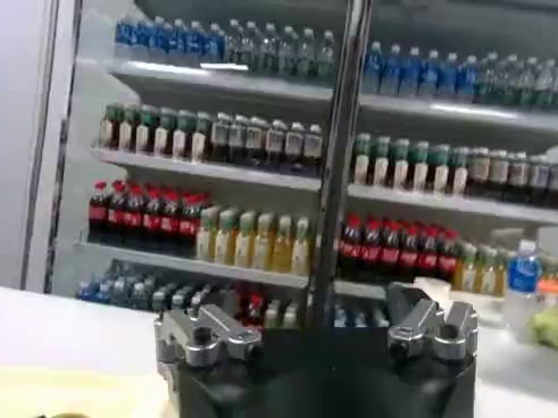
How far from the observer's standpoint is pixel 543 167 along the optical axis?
1.302m

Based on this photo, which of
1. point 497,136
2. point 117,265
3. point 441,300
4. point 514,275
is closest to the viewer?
point 514,275

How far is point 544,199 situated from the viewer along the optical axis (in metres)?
1.328

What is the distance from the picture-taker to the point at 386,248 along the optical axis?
134.6cm

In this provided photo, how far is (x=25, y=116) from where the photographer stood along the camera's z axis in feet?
7.021

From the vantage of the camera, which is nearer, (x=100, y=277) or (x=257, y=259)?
(x=257, y=259)

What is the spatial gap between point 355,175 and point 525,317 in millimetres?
734

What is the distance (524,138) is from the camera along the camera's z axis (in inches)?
58.58

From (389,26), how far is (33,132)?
6.253 ft

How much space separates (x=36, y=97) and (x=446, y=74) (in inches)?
81.91

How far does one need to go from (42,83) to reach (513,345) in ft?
7.959

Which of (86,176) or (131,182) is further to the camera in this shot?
(86,176)

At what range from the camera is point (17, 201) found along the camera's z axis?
7.039 feet

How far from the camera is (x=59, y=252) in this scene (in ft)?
5.007

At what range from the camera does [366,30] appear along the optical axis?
49.17 inches

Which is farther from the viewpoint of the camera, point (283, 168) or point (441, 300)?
point (283, 168)

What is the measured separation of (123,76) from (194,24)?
1.168ft

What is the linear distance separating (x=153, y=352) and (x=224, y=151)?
3.338ft

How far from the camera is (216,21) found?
1.556 m

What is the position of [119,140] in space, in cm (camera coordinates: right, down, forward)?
(-60.6, -26.2, 148.5)

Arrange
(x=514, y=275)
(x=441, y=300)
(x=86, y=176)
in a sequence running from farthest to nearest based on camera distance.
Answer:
(x=86, y=176) > (x=441, y=300) > (x=514, y=275)

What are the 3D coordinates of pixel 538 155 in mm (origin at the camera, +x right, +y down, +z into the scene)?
(1170, -244, 1616)

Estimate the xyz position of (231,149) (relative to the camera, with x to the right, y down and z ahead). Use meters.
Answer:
(-0.177, -0.223, 1.437)
